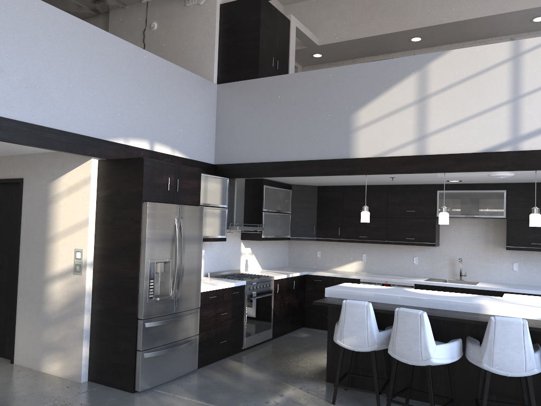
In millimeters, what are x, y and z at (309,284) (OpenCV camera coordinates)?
(621, 1166, 7395)

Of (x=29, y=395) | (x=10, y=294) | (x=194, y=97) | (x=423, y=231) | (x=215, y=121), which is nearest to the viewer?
(x=29, y=395)

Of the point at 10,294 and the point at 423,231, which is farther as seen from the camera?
the point at 423,231

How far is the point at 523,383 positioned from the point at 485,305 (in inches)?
26.4

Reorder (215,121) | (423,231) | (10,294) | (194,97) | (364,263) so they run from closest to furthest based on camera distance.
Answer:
(10,294) → (194,97) → (215,121) → (423,231) → (364,263)

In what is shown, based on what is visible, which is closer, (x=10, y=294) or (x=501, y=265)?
(x=10, y=294)

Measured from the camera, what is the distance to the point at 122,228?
448cm

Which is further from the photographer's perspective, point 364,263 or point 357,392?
point 364,263

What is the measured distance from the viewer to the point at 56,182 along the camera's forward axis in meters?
4.87

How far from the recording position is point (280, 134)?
5.89 m

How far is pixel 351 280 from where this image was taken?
7.06m

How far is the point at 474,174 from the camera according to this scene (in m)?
5.64

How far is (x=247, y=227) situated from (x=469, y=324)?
3.00 metres

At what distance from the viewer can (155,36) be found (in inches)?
275

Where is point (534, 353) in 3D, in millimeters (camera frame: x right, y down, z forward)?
(2034, 1100, 3603)

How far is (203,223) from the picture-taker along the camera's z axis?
5.62 meters

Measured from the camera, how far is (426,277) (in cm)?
708

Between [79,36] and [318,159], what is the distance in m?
2.84

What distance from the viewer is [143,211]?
14.4 ft

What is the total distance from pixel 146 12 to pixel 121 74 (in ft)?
8.82

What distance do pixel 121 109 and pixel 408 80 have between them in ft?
10.2

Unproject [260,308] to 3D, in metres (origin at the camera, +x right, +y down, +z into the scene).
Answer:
(-0.13, 1.30, 6.20)

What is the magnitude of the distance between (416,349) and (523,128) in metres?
2.45
